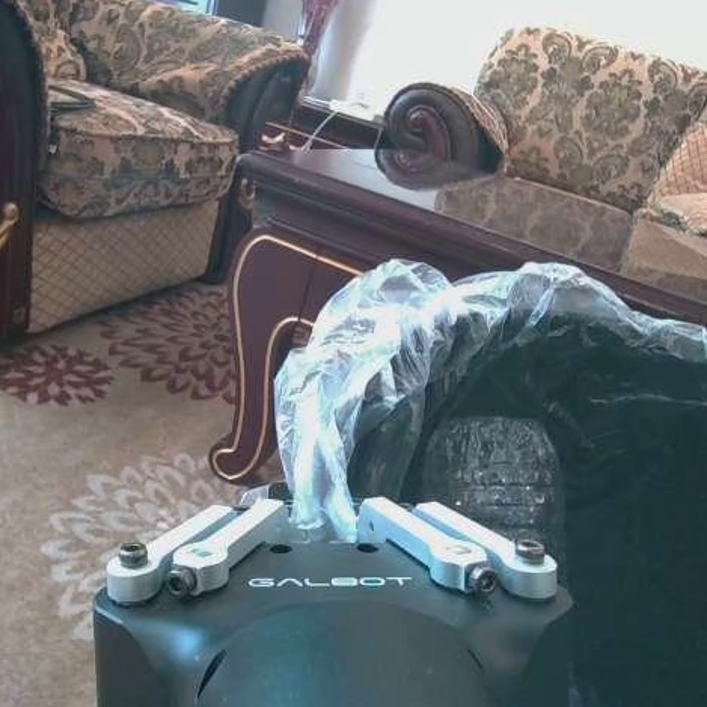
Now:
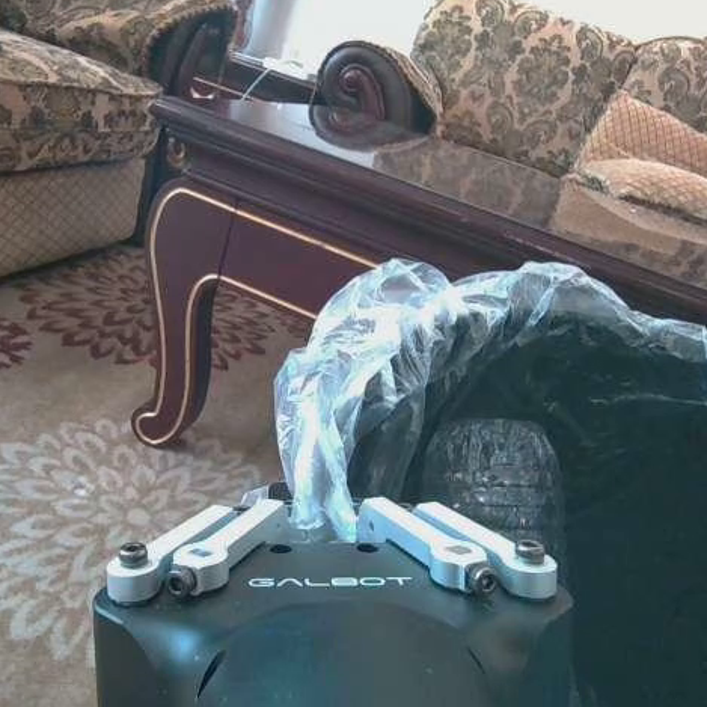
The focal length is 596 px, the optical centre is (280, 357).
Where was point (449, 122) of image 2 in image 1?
[516, 159]
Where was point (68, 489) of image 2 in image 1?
[151, 521]
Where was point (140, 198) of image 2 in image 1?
[213, 238]
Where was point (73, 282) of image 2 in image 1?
[149, 319]
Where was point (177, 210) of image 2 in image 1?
[261, 256]
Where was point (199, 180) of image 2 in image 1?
[283, 228]
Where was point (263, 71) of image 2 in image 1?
[330, 114]
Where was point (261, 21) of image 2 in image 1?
[327, 65]
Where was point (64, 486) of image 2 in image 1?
[146, 518]
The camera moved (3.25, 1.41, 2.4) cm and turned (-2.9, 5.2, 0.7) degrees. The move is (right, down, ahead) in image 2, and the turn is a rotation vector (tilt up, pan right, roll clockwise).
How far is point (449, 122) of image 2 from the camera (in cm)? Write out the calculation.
Same point in image 1: (516, 159)
Lens distortion: small
Without the rotation = (516, 159) rotated by (2.9, -5.2, -0.7) degrees = (457, 129)
Shift in x = 457 − 449 = 8 px, too small to triangulate
Estimated depth ≈ 219.1 cm
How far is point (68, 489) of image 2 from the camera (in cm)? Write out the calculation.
Same point in image 1: (151, 521)
Lens distortion: small
Without the rotation = (151, 521) rotated by (2.9, -5.2, -0.7) degrees = (97, 494)
Shift in x = 97 − 68 = 29 px
Pixels from centre = 97 − 280 = -183 px
Depth = (focal length × move right − pixels from centre × move ahead) ÷ shift = (596 × 3.25 − (-183) × 2.4) ÷ 29 = (1937 − (-439.2)) ÷ 29 = 2376.2 ÷ 29 = 81.9 cm
